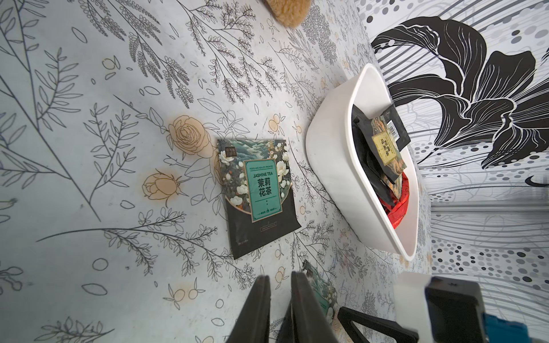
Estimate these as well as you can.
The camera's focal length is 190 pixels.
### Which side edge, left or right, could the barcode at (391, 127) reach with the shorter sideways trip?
right

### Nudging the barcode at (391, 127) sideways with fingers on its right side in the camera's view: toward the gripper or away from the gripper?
toward the gripper

